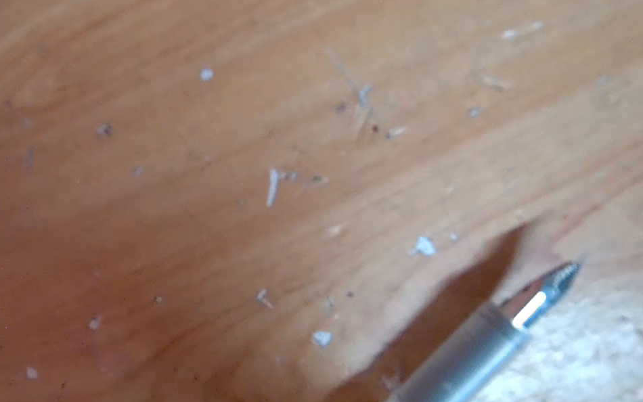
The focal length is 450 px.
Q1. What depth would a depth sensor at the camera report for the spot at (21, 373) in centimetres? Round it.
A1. Looks like 9 centimeters.

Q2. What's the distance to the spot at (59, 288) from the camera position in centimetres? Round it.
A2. About 9 centimeters from the camera.

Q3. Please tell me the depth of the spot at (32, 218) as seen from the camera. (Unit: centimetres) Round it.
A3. I'd estimate 8 centimeters.

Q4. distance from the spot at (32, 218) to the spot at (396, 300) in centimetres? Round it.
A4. Looks like 8 centimeters.

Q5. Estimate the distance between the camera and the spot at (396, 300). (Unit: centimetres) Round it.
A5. Its depth is about 10 centimeters.

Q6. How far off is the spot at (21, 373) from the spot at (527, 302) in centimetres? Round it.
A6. Approximately 11 centimeters.

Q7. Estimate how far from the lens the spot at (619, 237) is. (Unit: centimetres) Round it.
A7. Somewhere near 11 centimeters.

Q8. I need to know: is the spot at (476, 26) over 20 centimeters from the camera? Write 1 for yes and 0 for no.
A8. 0

